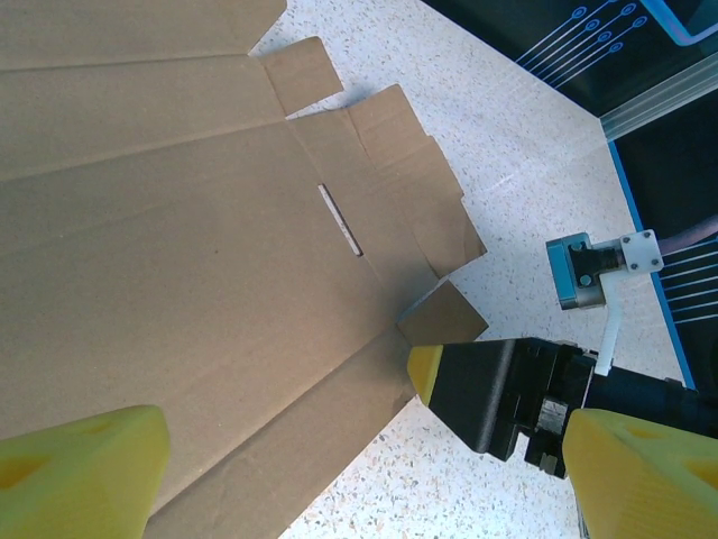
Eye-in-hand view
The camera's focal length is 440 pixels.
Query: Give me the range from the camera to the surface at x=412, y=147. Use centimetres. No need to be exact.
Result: 35cm.
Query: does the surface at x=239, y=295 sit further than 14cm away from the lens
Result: Yes.
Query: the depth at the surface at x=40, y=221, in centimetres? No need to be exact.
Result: 20cm.
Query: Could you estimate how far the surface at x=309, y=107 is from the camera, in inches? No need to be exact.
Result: 13in.
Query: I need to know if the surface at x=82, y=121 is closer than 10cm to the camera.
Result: No.
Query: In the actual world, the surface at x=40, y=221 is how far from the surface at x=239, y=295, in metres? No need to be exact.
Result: 0.10m.
